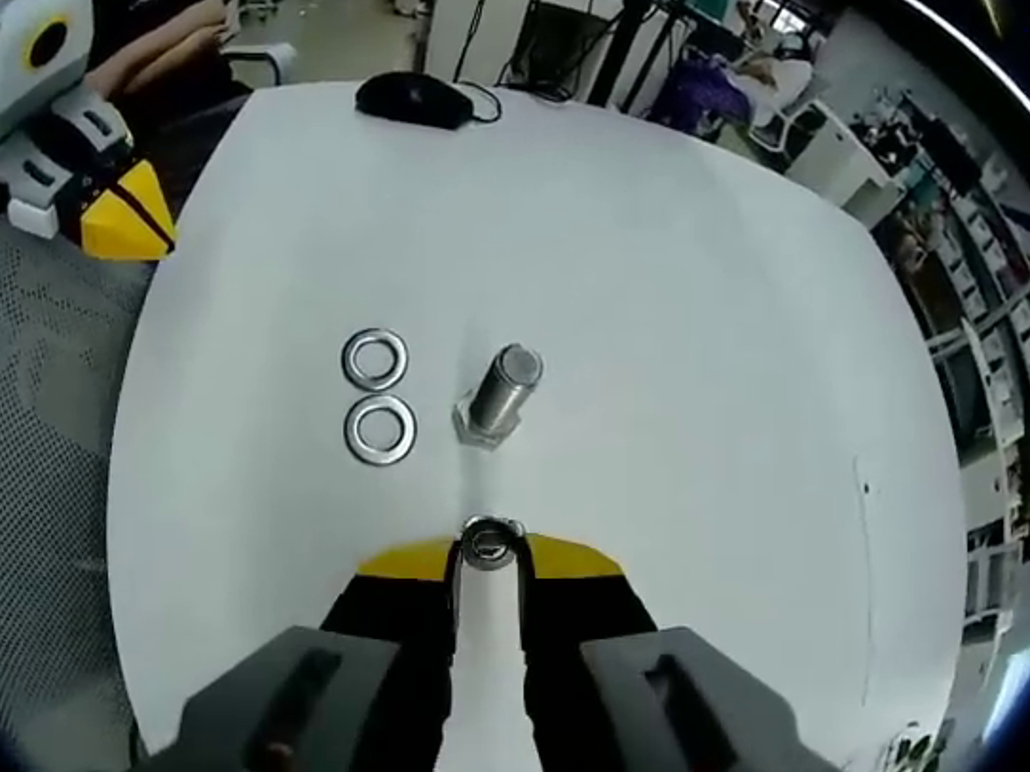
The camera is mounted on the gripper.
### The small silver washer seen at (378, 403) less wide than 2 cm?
no

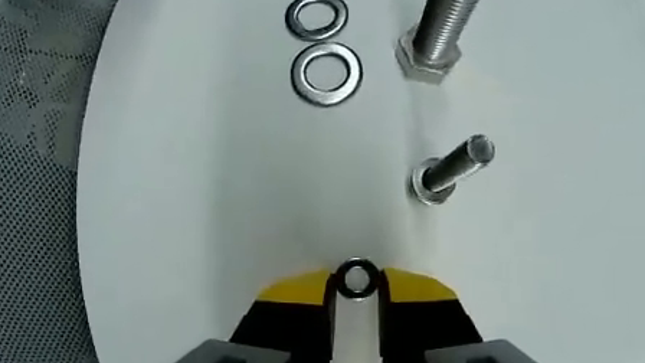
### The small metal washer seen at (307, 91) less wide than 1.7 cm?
no

